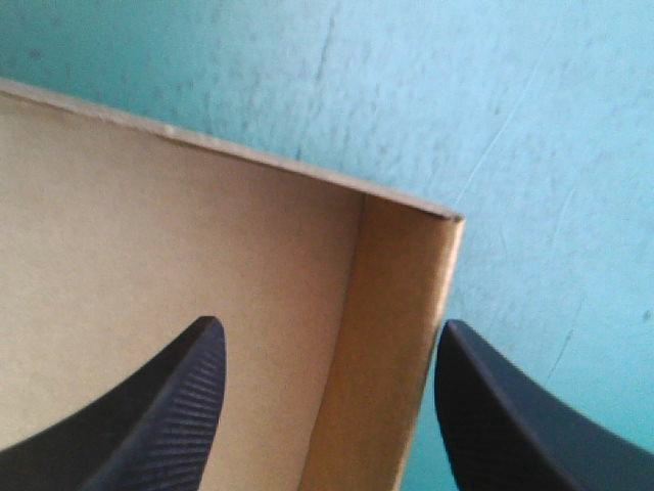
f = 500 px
I'd like the distance from the camera to the surface at (498, 241). Give it in centimetres. Digits only.
23.0

Please verify whether the lens is less than 10 centimetres from the surface at (246, 58). Reply YES or NO.
NO

How far back from the lens is the surface at (52, 310) in centimetres? Digits only.
22.3

